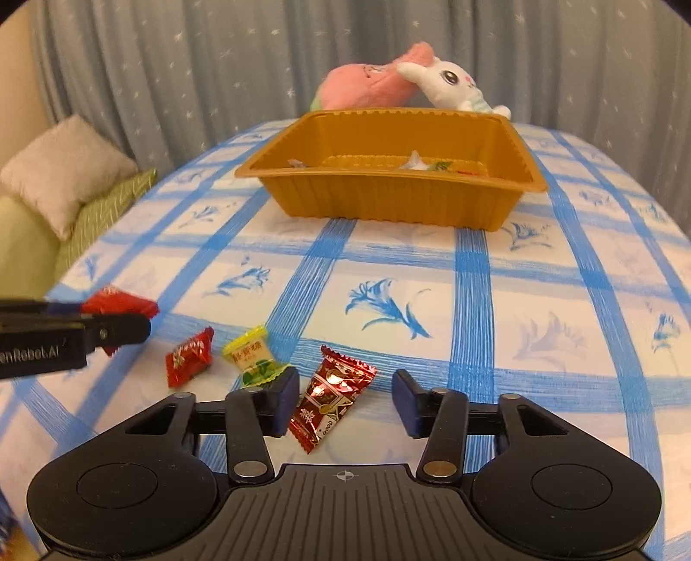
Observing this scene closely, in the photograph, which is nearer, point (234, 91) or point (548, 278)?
point (548, 278)

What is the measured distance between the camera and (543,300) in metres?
0.200

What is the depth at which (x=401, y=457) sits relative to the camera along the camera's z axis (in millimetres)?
139

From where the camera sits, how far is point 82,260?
12.35 inches

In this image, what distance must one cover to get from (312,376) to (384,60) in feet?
2.624

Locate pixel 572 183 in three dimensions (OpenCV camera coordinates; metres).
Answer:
(0.305, -0.154, 0.333)

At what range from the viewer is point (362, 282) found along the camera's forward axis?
0.765 feet

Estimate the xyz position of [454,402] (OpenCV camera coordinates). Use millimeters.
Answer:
(31, 29, 83)

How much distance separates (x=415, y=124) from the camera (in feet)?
1.187

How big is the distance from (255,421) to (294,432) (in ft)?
0.260

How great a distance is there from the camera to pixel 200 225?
331 millimetres

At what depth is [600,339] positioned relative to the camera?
0.167m

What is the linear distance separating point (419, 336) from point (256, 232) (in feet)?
0.632

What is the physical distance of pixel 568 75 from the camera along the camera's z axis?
47.8 centimetres

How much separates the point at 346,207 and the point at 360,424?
0.196m

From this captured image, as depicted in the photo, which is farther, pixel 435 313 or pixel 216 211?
pixel 216 211

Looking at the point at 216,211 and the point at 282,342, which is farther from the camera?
the point at 216,211
